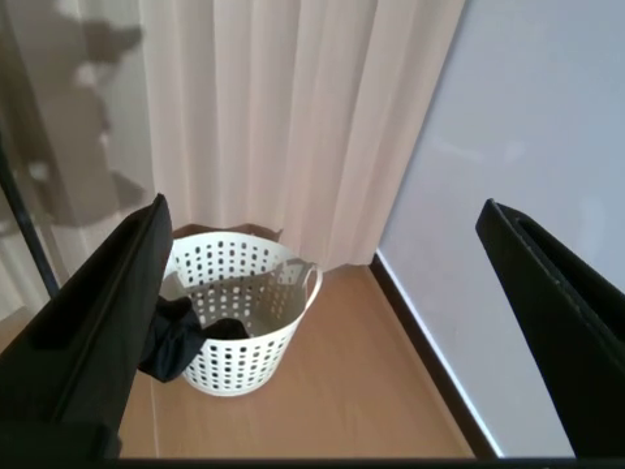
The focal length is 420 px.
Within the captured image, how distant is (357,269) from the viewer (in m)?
1.659

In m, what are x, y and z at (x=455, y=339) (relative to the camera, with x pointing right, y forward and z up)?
(0.411, 1.239, -0.304)

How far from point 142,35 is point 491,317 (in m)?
1.037

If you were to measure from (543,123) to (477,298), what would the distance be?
1.556 feet

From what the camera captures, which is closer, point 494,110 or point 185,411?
point 494,110

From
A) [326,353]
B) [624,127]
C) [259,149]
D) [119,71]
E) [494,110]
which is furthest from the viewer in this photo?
[326,353]

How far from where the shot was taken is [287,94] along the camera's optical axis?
3.407ft

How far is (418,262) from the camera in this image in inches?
53.78

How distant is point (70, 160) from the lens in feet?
3.135

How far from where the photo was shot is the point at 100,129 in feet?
3.227

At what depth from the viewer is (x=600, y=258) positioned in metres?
0.807

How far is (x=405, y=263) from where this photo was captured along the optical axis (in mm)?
1433

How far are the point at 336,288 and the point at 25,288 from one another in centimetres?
98.8

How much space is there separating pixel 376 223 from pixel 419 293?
0.924ft

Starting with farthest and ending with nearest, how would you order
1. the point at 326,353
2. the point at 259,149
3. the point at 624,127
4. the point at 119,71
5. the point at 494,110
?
1. the point at 326,353
2. the point at 259,149
3. the point at 494,110
4. the point at 119,71
5. the point at 624,127

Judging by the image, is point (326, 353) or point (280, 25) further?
point (326, 353)

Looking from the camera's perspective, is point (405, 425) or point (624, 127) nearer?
point (624, 127)

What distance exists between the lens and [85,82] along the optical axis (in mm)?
900

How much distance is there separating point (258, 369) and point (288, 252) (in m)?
0.326

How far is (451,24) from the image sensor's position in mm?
1034

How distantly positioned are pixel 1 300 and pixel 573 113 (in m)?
1.498

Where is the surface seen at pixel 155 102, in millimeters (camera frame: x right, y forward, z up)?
(-353, 932, 297)

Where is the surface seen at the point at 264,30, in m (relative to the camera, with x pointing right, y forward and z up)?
(-0.105, 0.921, 0.447)
